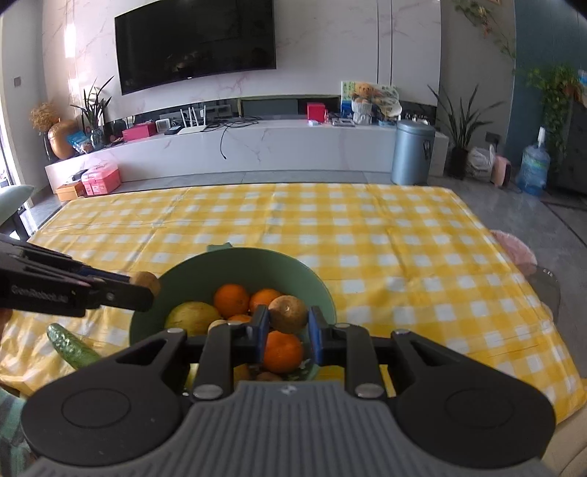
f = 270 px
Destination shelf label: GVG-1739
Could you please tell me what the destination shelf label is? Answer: GVG-1739
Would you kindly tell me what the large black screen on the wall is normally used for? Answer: Watching programmes or videos.
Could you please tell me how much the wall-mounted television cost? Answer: I'm afraid the photo can't show what the television cost.
Range to the bowl at (235, 266)? I need it in cm. No need to be exact. Answer in JSON. Answer: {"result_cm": 32}
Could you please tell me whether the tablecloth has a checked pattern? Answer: Yes, it does.
Any idea how far the green cucumber at (72, 347) is from point (149, 322)? I need it in cm. No need to be exact. Answer in JSON. Answer: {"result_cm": 13}
does the camera sit more than 120 cm from the spot at (514, 251)
Answer in JSON. Answer: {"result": false}
